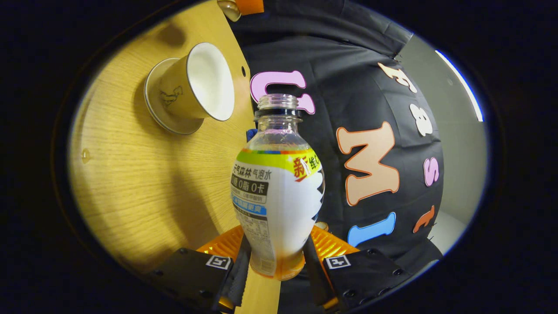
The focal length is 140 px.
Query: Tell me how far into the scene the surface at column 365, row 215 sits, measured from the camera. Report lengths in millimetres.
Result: 540
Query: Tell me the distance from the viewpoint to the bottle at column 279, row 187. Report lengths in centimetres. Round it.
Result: 6
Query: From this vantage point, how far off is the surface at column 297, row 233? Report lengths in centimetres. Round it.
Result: 8
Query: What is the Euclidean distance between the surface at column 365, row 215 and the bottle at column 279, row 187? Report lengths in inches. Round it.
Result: 28
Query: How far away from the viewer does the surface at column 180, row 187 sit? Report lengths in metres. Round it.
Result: 0.14
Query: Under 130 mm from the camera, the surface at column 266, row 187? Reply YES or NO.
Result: YES
